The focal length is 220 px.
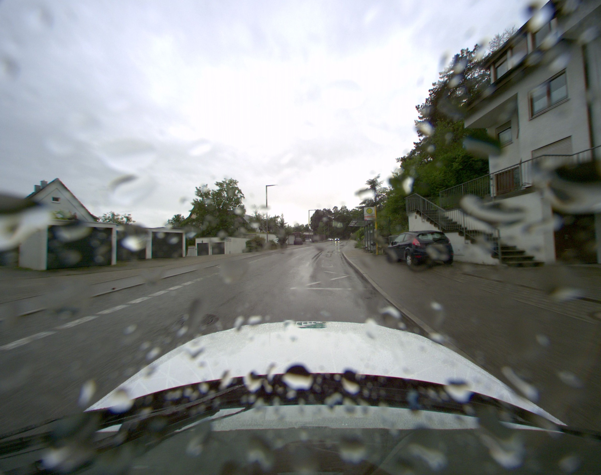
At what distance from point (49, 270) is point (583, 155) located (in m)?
24.2

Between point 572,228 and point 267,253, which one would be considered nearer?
point 572,228

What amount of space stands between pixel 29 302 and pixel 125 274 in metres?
3.96

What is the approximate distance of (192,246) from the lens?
32.9 m

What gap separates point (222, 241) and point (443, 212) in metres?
26.7

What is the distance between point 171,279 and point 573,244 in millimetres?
14492

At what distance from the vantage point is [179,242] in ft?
65.4

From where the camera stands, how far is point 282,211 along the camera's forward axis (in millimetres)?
35189

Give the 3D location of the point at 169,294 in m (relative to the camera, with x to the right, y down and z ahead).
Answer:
(-3.64, 1.55, 6.05)

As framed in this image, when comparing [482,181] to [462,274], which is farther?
[482,181]

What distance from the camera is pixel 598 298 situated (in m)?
4.27

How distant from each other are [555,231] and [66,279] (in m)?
17.5

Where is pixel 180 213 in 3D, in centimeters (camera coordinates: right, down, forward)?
(-2413, -427, 4348)

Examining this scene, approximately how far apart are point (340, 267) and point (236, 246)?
23461 millimetres

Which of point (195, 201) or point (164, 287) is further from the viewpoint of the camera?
point (195, 201)

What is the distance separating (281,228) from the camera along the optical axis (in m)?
35.0

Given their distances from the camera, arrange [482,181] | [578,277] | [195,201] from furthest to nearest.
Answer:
1. [195,201]
2. [482,181]
3. [578,277]

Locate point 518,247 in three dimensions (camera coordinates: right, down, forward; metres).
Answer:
(7.78, 0.39, 8.17)

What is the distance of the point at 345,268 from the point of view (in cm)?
1083

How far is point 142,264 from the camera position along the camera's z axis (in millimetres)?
13747

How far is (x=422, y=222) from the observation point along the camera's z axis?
1219 cm

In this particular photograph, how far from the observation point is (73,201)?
83.2 ft

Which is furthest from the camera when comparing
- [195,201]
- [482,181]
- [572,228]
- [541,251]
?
[195,201]
